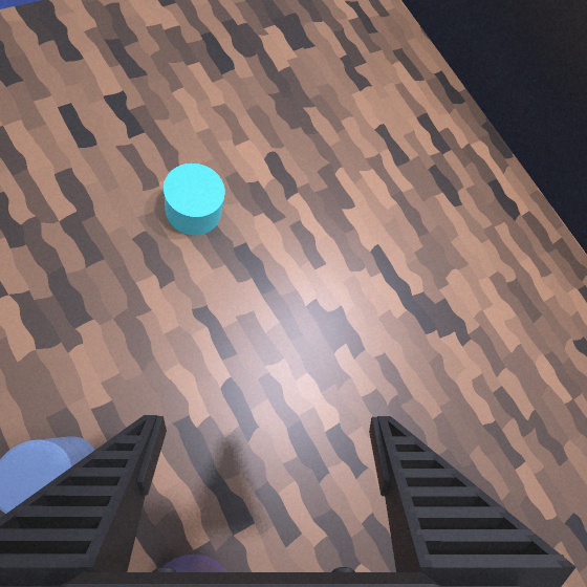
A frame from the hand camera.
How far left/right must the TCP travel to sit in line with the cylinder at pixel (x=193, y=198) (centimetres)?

5.4 centimetres left

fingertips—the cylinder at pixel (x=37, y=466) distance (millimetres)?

approx. 117 millimetres

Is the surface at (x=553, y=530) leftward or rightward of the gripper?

right

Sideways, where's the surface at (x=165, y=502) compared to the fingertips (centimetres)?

6.5 centimetres left

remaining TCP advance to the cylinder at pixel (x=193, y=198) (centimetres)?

approx. 17.2 centimetres

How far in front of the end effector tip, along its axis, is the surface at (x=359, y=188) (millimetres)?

approx. 239 millimetres

